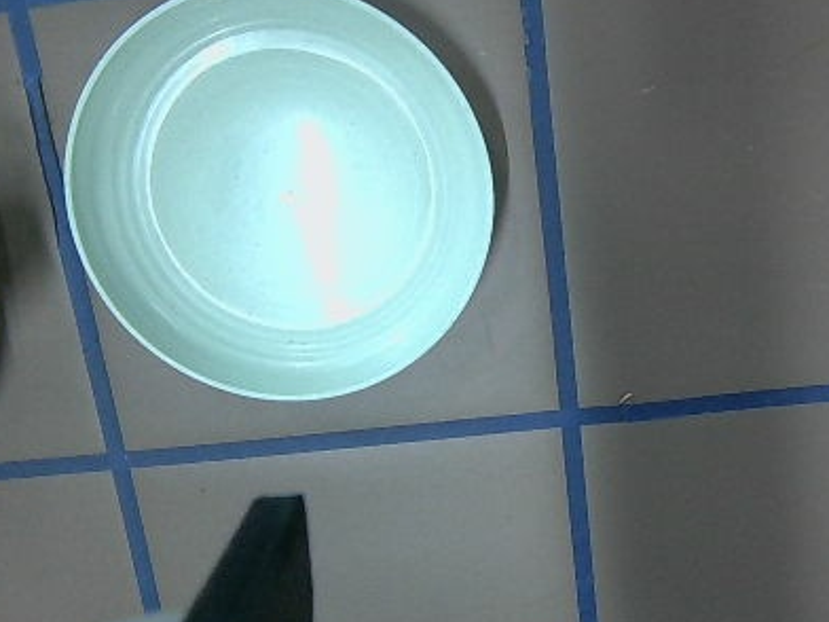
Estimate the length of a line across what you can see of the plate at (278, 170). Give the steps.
True size ≈ 19.6 cm
Edge pixels: (66, 189), (491, 189)
Apparent size = 491 - 66 = 425 px
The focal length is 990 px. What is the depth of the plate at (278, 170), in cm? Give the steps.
Distance from the camera = focal length * true size / apparent size = 990 * 19.6 / 425 = 45.7 cm
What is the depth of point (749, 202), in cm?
48.2
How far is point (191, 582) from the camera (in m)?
0.540
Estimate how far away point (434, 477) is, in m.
0.522
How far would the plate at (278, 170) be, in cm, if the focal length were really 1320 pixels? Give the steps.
Distance from the camera = focal length * true size / apparent size = 1320 * 19.6 / 425 = 60.9 cm
